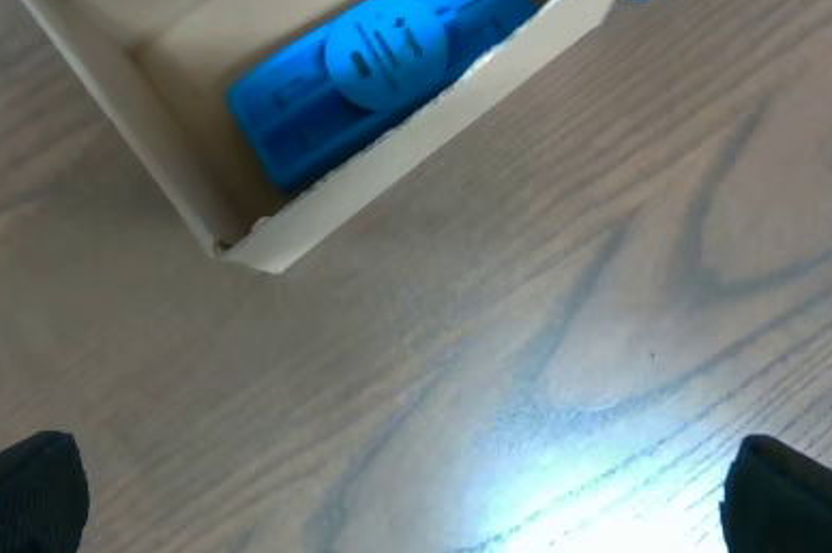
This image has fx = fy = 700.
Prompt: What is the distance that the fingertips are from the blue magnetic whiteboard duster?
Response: around 23.1cm

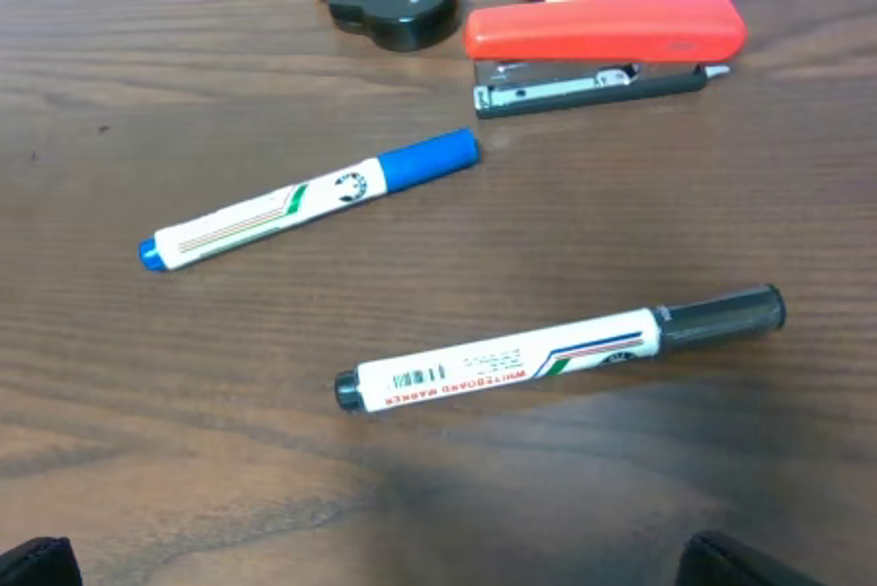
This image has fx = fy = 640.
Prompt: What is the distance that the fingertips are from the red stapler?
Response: around 22.4cm

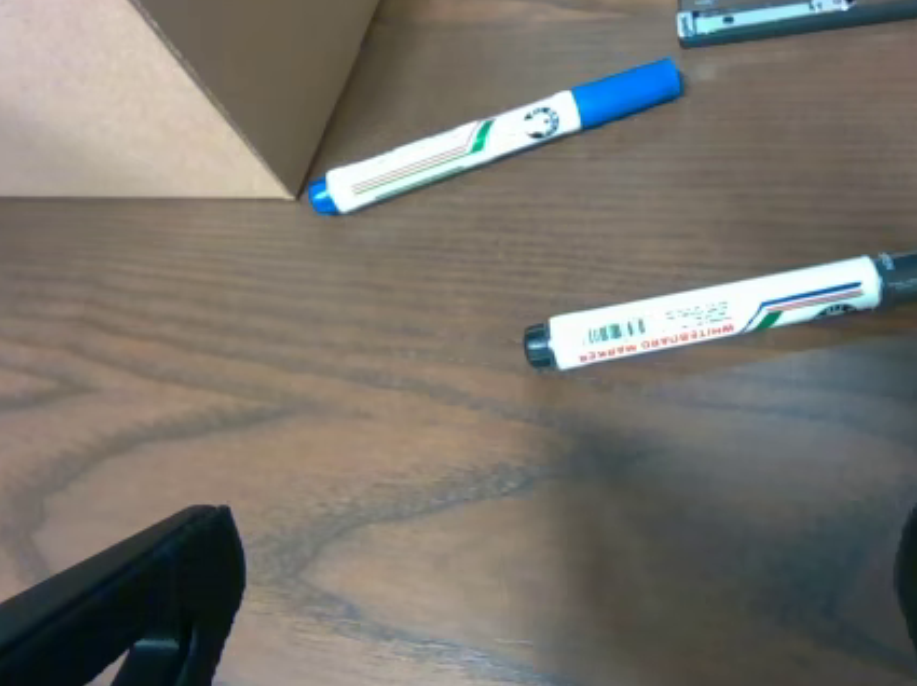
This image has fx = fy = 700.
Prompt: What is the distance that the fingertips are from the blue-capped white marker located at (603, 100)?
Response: around 18.6cm

